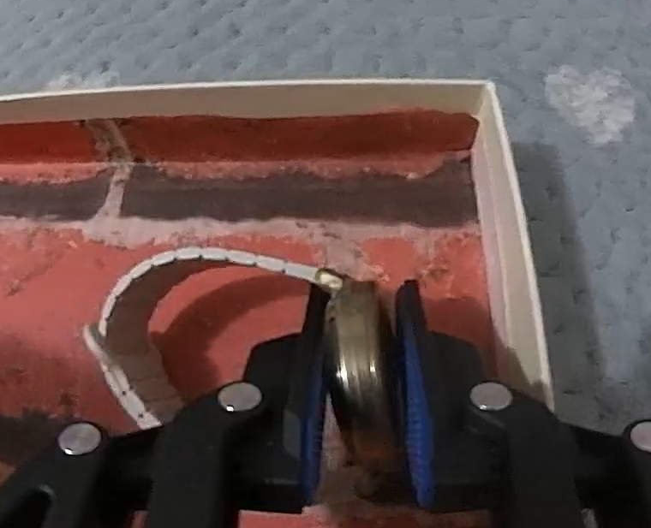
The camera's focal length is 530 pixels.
How much farther from the camera is the point at [517, 63] than the point at [129, 383]? Report lengths in centimetres. Answer in JSON.

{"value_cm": 6.1}

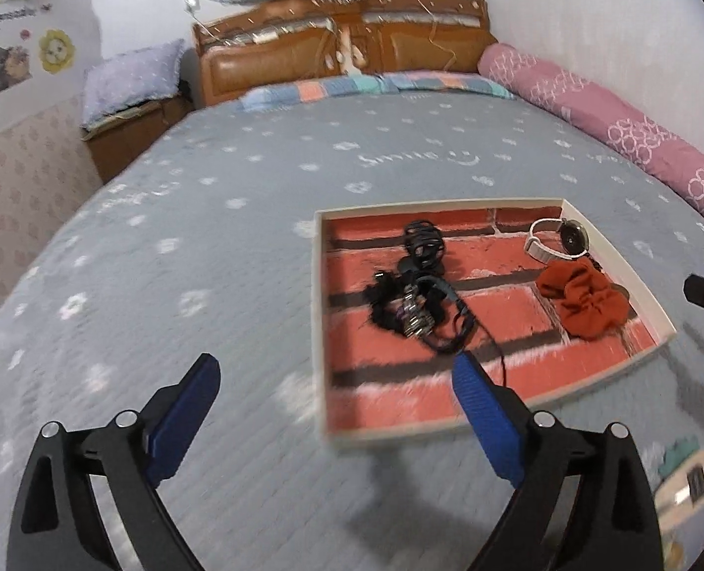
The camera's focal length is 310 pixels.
How much farther from the camera is the point at [260, 60] than the point at [400, 400]? Report lengths in centimetres. Answer in JSON.

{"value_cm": 106.0}

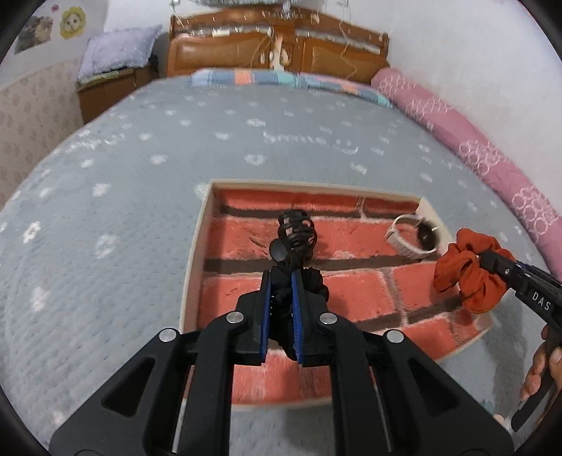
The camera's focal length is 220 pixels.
How much farther from the camera is the point at [320, 56] than the point at [219, 274]? Report lengths in centimetres. Answer in JSON.

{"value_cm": 104.9}

